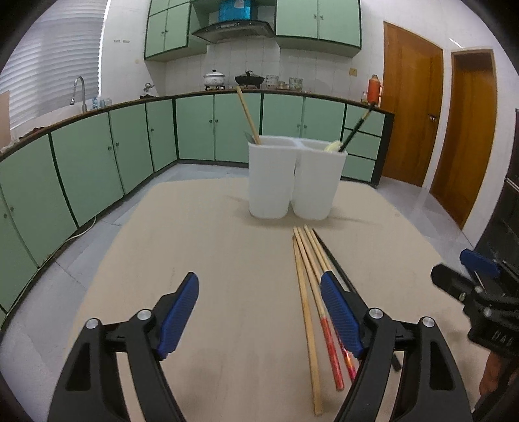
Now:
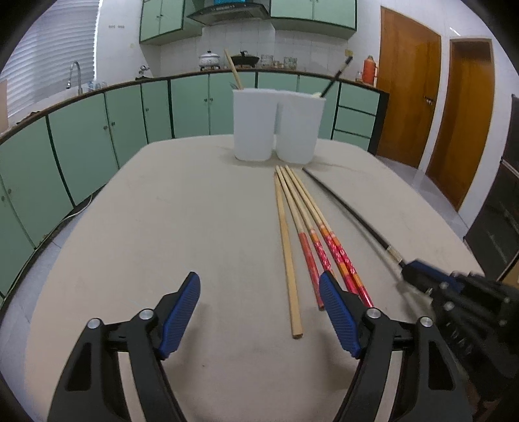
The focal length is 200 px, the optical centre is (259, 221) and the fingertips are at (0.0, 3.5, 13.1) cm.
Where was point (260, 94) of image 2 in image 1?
[278, 150]
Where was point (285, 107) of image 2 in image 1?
[304, 163]
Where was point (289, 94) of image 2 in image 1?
[308, 150]
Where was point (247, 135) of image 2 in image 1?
[263, 192]
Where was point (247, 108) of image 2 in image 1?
[265, 164]
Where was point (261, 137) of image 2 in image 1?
[278, 194]
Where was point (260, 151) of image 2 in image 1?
[276, 209]
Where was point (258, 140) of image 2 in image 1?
[275, 198]
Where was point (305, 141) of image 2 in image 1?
[323, 197]
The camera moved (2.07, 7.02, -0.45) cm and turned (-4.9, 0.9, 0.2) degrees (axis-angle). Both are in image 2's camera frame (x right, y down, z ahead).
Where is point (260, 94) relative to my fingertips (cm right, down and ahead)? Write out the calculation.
In image 1: (278, 150)
Lens distortion: too large to triangulate
Estimated depth ≈ 24.9 cm
Right of the camera ≈ 0.1 cm
Down from the camera ≈ -18.6 cm
From the fingertips = (right, down, depth) - fingertips = (0.1, -18.6, 24.9) - (0.0, 3.5, 13.1) = (0.1, -22.1, 11.8) cm
Between the fingers? no
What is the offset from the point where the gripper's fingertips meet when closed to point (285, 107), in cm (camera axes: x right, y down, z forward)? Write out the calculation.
In image 1: (304, 163)
Lens distortion: too large to triangulate
Estimated depth ≈ 26.9 cm
Right of the camera ≈ 4.0 cm
Down from the camera ≈ -17.5 cm
From the fingertips = (right, down, depth) - fingertips = (4.0, -17.5, 26.9) - (0.0, 3.5, 13.1) = (4.0, -21.0, 13.8) cm
Between the fingers? no
